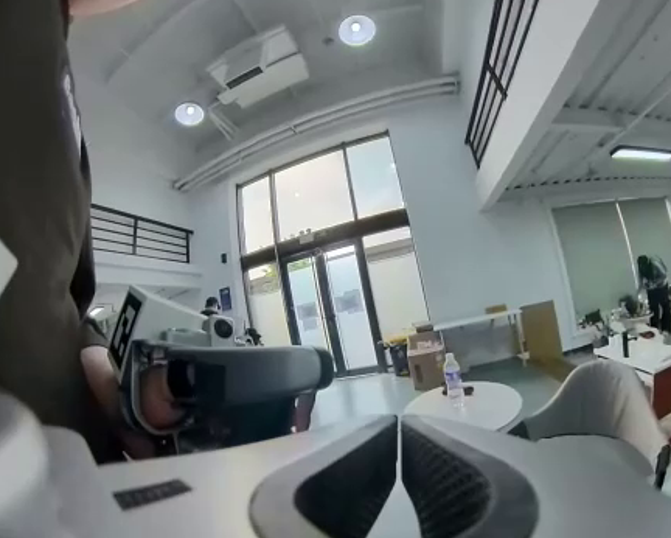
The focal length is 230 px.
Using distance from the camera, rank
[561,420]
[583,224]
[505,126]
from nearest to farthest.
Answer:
[561,420] < [505,126] < [583,224]

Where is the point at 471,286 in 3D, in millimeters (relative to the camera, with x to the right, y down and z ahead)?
(2042, 240, 3132)

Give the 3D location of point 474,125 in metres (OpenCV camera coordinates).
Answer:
(1.953, -2.276, 2.893)

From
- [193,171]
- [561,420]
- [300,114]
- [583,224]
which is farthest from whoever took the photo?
[193,171]

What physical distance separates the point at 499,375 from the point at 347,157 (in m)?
4.566

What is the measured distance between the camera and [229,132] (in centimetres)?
461.2

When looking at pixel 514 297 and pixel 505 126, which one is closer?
pixel 505 126

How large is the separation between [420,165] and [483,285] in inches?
90.25

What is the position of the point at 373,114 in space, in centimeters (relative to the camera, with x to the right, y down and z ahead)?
(58.8, -298.8, 413.4)

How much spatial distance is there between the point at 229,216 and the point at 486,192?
480.1 centimetres

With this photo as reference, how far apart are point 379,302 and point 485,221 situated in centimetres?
220.7

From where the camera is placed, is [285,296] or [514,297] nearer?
[514,297]

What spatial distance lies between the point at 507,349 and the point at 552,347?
2.578 ft

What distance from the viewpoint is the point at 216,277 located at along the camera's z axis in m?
4.780

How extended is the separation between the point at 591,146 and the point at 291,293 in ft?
17.138

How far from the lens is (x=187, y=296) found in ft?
16.444

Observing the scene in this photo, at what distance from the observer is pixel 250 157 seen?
4.883 meters

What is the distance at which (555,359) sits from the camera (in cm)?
222.2

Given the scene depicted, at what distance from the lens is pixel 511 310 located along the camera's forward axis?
2690mm

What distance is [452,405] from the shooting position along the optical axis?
749 mm

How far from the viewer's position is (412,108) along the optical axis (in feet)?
12.878

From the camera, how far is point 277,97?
445.7 cm

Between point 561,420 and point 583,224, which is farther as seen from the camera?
point 583,224
